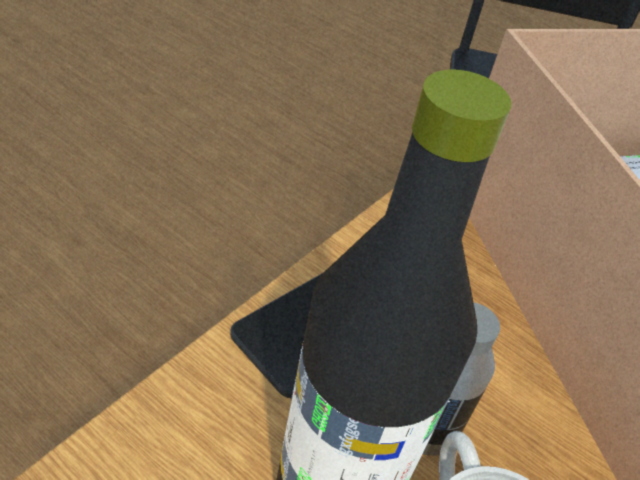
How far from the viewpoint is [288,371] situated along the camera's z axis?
490mm

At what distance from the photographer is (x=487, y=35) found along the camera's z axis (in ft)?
9.81

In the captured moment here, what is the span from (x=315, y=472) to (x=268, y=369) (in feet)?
0.47

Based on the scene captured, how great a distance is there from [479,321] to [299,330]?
160 mm

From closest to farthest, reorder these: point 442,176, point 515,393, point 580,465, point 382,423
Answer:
1. point 442,176
2. point 382,423
3. point 580,465
4. point 515,393

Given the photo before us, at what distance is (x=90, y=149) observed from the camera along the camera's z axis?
2.10m

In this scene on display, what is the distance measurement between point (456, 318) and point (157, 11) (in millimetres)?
2738

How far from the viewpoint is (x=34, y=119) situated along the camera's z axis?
2161mm

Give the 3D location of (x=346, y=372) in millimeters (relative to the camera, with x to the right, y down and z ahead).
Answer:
(11, 56, 290)

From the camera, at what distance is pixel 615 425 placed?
470 millimetres

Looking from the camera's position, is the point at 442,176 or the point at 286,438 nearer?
the point at 442,176

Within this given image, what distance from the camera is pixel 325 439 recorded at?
330 millimetres

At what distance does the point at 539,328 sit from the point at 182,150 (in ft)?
5.74

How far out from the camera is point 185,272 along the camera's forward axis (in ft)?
5.90

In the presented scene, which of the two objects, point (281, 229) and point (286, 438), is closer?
point (286, 438)

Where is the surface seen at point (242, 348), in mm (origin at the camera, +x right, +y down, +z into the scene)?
(-57, 80, 502)

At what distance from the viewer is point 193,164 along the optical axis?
2110 millimetres

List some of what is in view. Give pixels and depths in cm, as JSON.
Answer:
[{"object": "bottle", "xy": [397, 302], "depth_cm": 27.0}]
